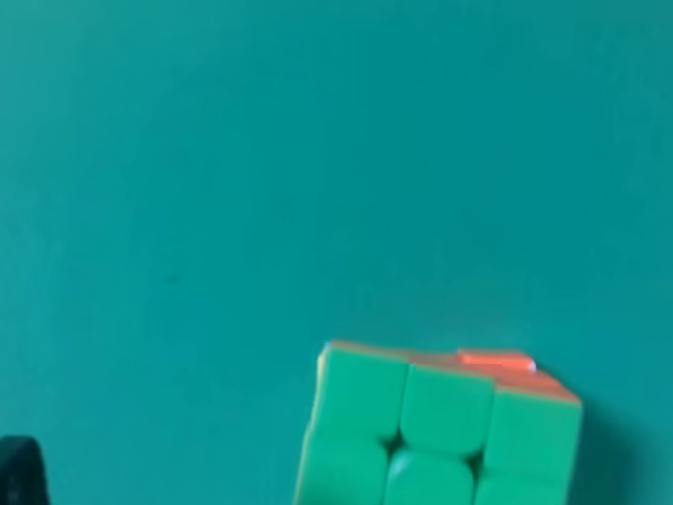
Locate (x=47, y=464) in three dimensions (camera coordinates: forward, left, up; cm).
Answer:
(23.1, 8.1, -5.9)

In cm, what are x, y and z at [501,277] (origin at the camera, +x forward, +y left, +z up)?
(22.6, -4.6, -0.7)

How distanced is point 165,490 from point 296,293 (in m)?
0.066

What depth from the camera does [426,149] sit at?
0.229 metres

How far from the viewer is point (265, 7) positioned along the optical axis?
234mm

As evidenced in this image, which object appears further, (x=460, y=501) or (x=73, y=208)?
(x=73, y=208)

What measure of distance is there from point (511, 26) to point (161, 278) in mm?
121

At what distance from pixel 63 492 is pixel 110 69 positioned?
0.120 meters

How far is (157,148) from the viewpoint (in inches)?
9.22

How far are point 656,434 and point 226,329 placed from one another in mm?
120

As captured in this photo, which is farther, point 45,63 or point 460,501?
point 45,63

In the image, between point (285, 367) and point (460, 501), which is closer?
point (460, 501)

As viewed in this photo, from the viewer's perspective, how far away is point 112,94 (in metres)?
0.236

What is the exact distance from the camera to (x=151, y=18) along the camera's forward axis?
236 mm

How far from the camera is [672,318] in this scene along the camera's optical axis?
0.730ft

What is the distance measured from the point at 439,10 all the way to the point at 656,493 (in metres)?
0.145

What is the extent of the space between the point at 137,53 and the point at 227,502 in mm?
130

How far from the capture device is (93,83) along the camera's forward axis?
9.29 inches

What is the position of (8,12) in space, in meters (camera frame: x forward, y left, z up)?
(0.239, 0.095, 0.069)

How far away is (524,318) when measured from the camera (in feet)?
0.737

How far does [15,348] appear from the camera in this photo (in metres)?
0.234
